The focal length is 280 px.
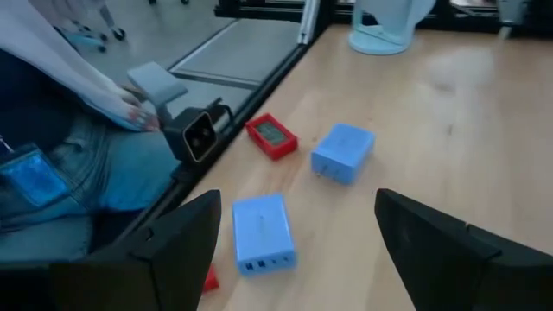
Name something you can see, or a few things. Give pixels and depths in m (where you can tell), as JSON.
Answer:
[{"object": "blocks", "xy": [262, 231], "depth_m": 0.220}, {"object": "person", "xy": [78, 146]}]

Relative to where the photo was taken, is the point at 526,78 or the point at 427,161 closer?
the point at 427,161

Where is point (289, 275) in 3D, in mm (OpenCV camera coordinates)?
(11, 94, 220)

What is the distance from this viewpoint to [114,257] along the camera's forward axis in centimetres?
5.8

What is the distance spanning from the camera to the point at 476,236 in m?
0.067

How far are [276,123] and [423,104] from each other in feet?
0.629

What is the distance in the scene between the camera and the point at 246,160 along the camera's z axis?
31.8 centimetres

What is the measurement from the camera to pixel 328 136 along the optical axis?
29.1cm

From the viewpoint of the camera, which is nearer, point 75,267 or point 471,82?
point 75,267

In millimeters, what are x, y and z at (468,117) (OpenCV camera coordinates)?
(228, -44, 328)

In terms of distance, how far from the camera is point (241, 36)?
2.631m

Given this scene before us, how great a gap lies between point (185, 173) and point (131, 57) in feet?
8.742

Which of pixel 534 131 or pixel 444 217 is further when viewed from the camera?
pixel 534 131

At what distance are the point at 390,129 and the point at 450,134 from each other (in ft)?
0.210

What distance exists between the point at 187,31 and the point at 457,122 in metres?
2.992

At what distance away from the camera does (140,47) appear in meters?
2.635

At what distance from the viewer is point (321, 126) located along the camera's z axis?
0.346 meters

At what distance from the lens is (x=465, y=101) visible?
0.350 meters
